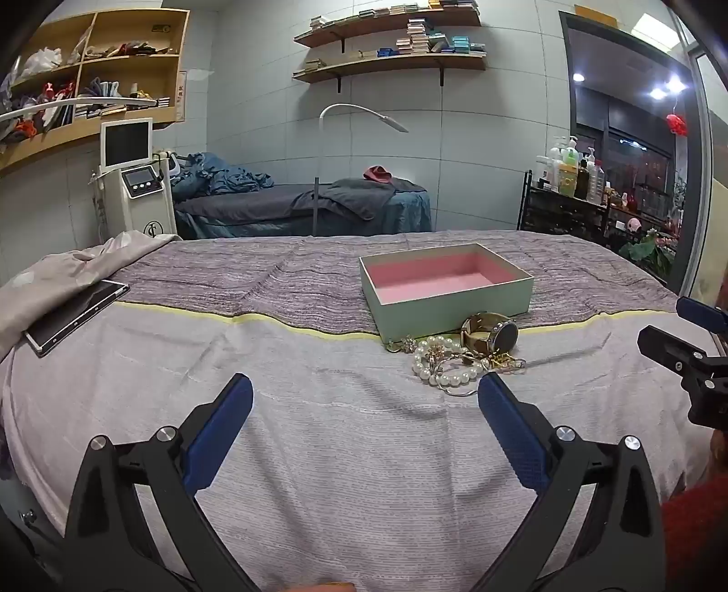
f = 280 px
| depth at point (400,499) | 5.5 inches |
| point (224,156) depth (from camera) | 85.8 inches |
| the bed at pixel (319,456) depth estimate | 6.7 inches |
